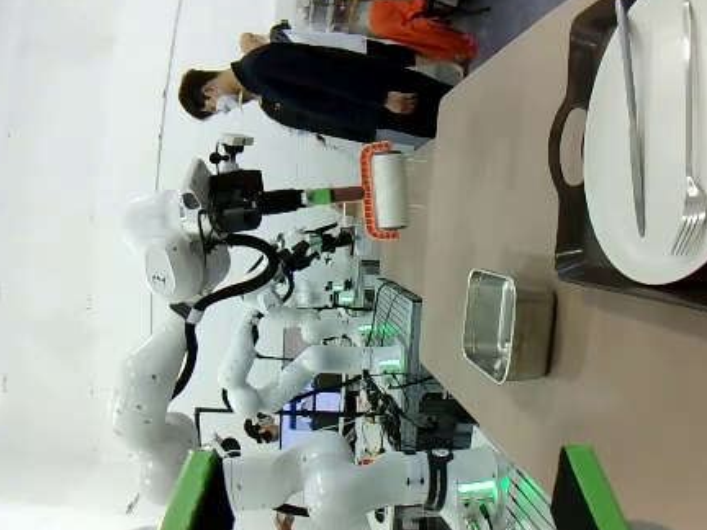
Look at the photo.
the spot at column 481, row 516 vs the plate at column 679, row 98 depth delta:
2.2 ft
